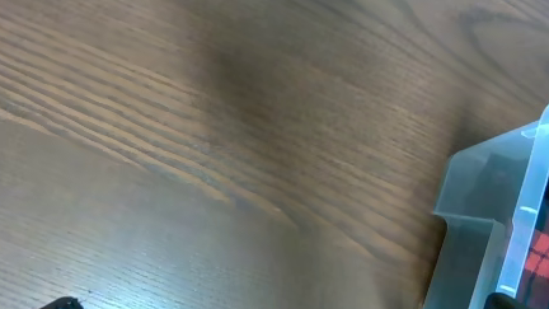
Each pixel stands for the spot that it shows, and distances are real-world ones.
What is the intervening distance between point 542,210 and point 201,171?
0.255 metres

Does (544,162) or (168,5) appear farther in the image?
(168,5)

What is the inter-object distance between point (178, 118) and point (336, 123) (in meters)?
0.141

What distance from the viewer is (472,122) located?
1.337ft

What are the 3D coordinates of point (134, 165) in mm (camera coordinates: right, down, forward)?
(-116, 10, 341)

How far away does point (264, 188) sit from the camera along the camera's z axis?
0.360 metres

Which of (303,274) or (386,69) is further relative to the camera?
(386,69)

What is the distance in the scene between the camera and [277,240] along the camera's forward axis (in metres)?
0.357

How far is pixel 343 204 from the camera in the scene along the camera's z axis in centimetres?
37.3

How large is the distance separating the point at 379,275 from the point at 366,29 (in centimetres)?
23.0

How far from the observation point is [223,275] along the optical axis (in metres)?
0.345

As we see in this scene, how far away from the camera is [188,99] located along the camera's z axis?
357 mm

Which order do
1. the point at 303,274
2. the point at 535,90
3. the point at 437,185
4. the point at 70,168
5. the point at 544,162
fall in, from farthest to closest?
the point at 535,90, the point at 437,185, the point at 303,274, the point at 70,168, the point at 544,162

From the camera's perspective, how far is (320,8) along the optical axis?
15.42 inches

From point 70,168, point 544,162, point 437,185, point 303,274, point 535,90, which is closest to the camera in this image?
point 544,162

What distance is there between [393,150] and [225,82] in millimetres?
167

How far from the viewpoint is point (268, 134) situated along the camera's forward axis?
1.204 ft

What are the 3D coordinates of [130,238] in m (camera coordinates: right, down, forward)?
(-0.118, 0.069, 0.334)

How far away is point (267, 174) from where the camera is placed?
362 mm

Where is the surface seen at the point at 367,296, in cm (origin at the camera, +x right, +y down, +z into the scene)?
(8.4, 12.8, 36.6)

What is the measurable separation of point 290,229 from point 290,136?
82 millimetres

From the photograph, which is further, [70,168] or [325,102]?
[325,102]

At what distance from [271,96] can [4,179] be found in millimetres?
228
